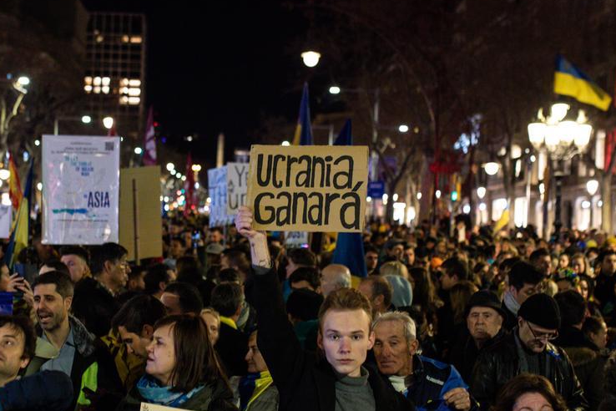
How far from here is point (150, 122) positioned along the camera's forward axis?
43575 millimetres

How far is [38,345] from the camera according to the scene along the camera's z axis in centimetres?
611

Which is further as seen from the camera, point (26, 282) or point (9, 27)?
point (9, 27)

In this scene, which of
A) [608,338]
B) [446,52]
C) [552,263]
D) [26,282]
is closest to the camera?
[26,282]

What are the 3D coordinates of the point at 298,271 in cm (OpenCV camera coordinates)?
(-7, 50, 958)

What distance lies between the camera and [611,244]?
776 inches

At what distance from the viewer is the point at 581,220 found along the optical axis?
66.4 m

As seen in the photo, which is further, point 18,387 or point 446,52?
point 446,52

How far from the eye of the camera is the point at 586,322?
342 inches

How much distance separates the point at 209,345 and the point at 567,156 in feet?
58.8

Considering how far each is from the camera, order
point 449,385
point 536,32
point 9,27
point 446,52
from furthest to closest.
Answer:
point 9,27
point 536,32
point 446,52
point 449,385

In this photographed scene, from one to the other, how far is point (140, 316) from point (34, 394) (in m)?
1.60

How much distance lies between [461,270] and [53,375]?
283 inches

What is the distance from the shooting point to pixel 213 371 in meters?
5.06

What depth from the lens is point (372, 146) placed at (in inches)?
2104

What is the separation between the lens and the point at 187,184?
1519 inches

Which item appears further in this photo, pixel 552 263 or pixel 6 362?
pixel 552 263

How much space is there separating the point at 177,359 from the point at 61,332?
5.29ft

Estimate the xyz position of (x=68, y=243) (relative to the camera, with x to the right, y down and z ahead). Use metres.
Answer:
(-2.23, 0.35, 11.78)

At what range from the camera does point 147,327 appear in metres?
6.30

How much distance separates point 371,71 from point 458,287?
35.4 metres

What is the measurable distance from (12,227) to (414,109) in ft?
88.5

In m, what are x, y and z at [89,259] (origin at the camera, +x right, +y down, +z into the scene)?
(-1.75, 0.43, 10.21)
